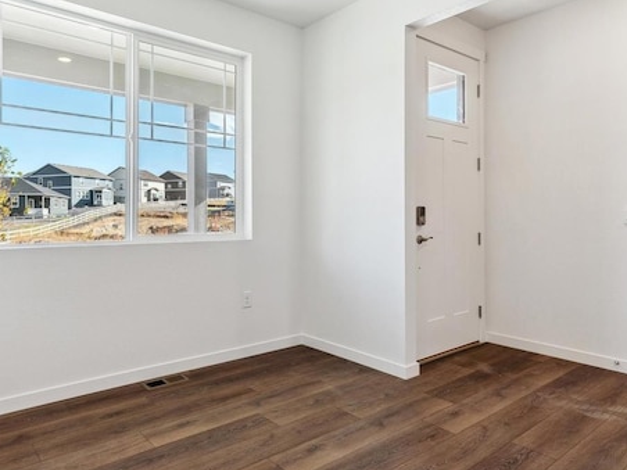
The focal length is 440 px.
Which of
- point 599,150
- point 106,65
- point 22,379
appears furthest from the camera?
point 599,150

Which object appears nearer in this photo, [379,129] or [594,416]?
[594,416]

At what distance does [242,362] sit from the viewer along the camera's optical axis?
3.37 meters

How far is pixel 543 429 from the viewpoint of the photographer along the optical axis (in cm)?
246

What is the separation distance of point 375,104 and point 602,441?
2416mm

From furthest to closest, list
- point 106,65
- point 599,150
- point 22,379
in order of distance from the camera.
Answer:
point 599,150 > point 106,65 > point 22,379

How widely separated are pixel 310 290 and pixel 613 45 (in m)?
2.90

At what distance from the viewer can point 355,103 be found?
3448 millimetres

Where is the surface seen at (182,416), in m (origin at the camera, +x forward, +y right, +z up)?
(2.43, -0.75, -1.03)

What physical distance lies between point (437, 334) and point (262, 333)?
1.42 meters

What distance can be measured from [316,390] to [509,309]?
204 centimetres

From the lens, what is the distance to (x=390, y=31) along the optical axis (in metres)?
3.20

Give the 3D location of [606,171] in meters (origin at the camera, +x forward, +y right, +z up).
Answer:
(3.48, 2.13, 0.47)

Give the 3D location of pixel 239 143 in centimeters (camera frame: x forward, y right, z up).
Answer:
(356, -62, 75)

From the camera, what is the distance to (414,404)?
8.96 ft

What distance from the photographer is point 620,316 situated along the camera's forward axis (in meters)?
3.42

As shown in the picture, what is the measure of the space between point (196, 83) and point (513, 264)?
120 inches

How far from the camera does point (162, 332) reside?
3.01 m

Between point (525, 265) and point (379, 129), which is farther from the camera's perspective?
point (525, 265)

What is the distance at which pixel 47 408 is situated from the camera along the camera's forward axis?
2.43m

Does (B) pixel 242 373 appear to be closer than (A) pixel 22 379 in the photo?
No

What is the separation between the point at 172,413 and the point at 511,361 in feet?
8.57

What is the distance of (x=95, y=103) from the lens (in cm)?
278
